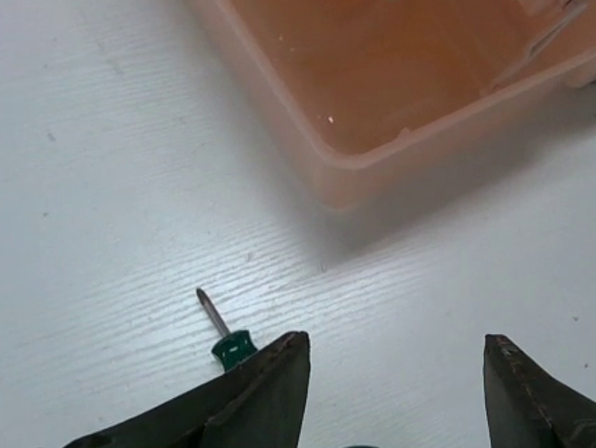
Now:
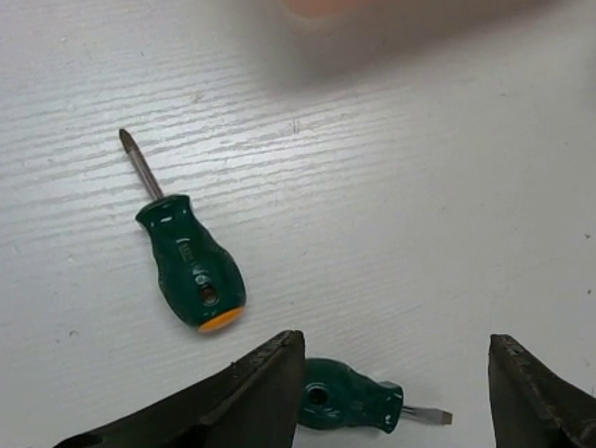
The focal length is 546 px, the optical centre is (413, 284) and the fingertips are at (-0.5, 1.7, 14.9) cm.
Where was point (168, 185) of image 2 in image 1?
[233, 324]
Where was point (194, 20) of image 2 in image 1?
[243, 203]
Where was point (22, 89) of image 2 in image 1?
[130, 270]
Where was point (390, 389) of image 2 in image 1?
out of view
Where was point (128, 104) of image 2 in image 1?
[201, 270]
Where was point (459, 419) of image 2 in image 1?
out of view
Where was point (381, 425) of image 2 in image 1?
out of view
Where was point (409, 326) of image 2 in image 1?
[431, 413]
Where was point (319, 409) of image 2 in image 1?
out of view
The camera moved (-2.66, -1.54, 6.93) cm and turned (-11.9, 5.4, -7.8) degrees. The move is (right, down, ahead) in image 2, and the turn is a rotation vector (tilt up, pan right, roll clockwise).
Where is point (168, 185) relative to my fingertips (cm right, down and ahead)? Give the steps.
Match in image 1: (233, 324)
Lens distortion: small
With the camera's turn undone = (233, 324) rotated by (11.9, -5.4, 7.8) degrees = (175, 180)
Disparity in x = 175 - 168 = 7 px, too small to triangulate
Depth by eye ≈ 25.7 cm
Right of the camera = (x - centre x) * depth / focal length = (168 - 413) * 25.7 / 546 = -11.5 cm
Down from the camera = (y - centre y) * depth / focal length = (185 - 284) * 25.7 / 546 = -4.7 cm
Offset = (right, down, depth) - fingertips = (-11.5, -4.7, 25.7) - (-0.5, 1.7, 14.9) = (-11.0, -6.4, 10.8) cm
Is that point where the fingertips would close? no
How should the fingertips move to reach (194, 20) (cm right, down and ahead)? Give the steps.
Match in image 1: (243, 203)
Lens distortion: small, but the point shifts too little to triangulate reliably
Depth by eye ≈ 26.2 cm
Right of the camera ≈ -10.6 cm
Down from the camera ≈ -12.8 cm
Offset = (right, down, depth) - fingertips = (-10.6, -12.8, 26.2) - (-0.5, 1.7, 14.9) = (-10.1, -14.5, 11.3) cm
Is that point where the fingertips would close? no
